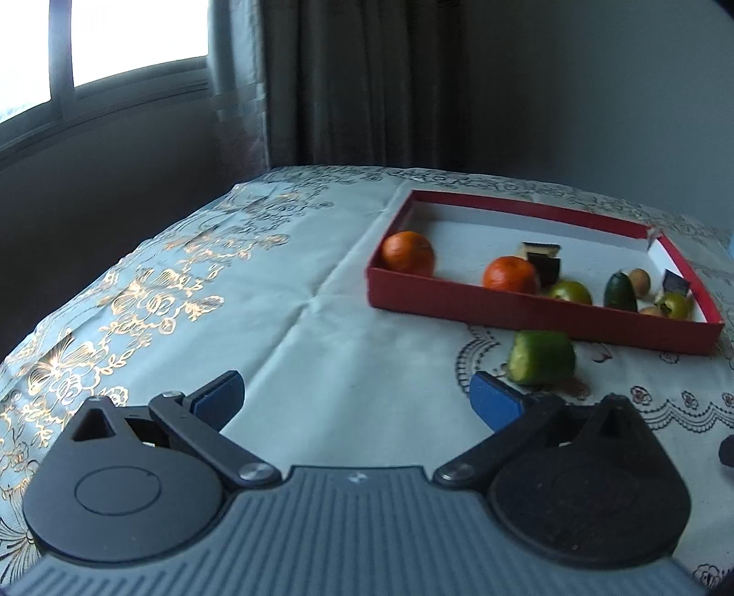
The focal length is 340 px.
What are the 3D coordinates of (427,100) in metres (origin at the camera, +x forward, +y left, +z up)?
(1.015, -0.235, 0.648)

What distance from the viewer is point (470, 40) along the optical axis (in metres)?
0.963

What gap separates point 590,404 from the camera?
6.53 inches

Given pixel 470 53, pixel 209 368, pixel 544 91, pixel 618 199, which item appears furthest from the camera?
pixel 470 53

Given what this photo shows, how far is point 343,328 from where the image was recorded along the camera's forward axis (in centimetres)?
23.9

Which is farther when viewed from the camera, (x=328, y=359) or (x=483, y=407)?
(x=328, y=359)

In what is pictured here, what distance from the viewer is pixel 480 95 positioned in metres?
1.059

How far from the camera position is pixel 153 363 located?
21.1cm

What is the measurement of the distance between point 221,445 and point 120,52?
88.6 centimetres

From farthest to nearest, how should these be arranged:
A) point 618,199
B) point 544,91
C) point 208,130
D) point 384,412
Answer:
1. point 544,91
2. point 208,130
3. point 618,199
4. point 384,412

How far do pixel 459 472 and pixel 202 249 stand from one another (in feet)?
1.208

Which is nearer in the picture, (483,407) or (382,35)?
(483,407)

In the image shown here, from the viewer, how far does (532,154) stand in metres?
1.038

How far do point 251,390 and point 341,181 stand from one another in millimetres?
407

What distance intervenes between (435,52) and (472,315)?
108.4cm

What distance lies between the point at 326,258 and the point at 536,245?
19.2 centimetres

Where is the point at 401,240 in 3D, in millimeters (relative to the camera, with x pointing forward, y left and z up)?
(258, -33, 39)

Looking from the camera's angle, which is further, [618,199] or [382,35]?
[382,35]

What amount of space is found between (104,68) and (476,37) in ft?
3.886

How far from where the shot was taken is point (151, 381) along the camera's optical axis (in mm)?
197

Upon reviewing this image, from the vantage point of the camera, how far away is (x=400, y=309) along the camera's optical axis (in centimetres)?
24.8

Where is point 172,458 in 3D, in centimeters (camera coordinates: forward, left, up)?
(6.1, 4.1, -3.7)

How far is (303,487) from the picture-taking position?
5.6cm
